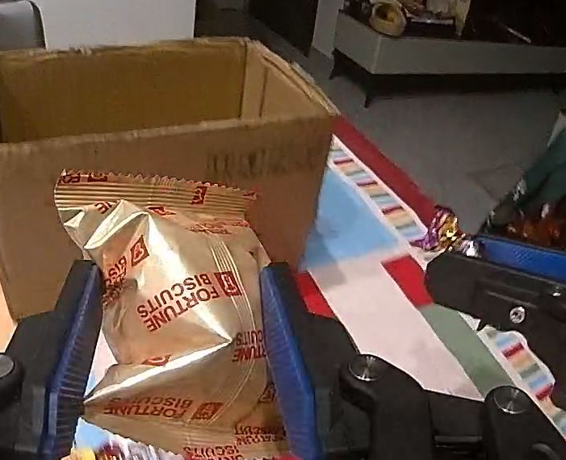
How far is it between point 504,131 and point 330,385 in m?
2.80

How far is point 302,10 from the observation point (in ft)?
9.56

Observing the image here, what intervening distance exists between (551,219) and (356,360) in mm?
628

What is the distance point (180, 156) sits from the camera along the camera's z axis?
28.4 centimetres

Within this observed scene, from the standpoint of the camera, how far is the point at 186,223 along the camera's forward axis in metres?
0.14

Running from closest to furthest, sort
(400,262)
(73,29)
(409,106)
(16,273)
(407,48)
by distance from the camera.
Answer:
1. (16,273)
2. (400,262)
3. (73,29)
4. (407,48)
5. (409,106)

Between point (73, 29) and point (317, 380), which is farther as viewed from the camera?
point (73, 29)

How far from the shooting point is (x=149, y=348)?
0.377ft

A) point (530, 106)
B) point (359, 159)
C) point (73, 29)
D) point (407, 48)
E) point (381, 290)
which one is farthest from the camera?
point (530, 106)

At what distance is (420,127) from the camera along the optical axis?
2.38 metres

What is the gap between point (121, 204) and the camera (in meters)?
0.14

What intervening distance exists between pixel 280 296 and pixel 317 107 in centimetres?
25.4

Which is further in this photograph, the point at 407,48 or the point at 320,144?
the point at 407,48

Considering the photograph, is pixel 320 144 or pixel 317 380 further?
pixel 320 144

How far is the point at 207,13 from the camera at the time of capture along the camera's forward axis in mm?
3296

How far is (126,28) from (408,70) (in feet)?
5.21

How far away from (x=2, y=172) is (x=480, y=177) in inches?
84.69

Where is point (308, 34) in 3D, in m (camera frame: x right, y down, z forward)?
(0.183, -1.187, 2.895)

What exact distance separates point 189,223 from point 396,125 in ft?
7.69

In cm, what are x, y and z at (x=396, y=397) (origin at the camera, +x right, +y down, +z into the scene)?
(2.0, 2.9, 8.0)

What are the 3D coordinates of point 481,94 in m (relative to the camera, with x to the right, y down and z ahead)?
(1.299, -0.796, 2.919)

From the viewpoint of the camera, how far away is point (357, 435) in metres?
0.07

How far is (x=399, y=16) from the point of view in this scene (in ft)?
7.16
